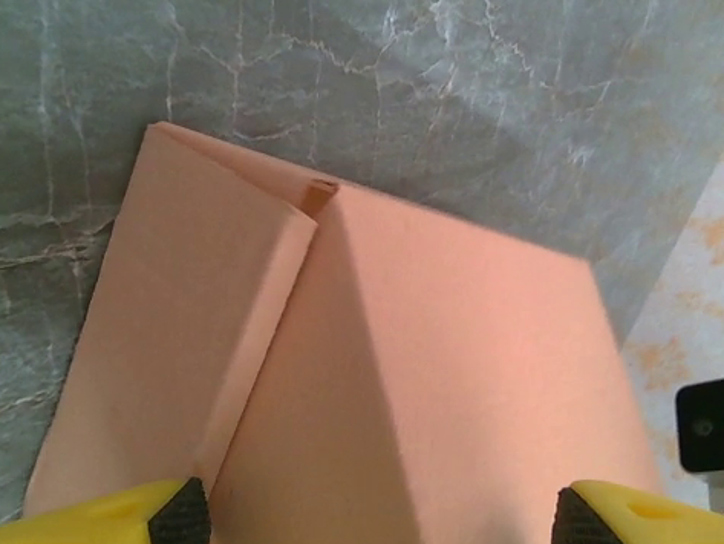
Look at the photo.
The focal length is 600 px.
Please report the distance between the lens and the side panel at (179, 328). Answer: Relative to the camera, the side panel at (179, 328) sits at a depth of 95 millimetres.
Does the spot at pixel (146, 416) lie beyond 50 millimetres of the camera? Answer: yes
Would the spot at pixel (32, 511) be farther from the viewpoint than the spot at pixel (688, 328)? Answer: no
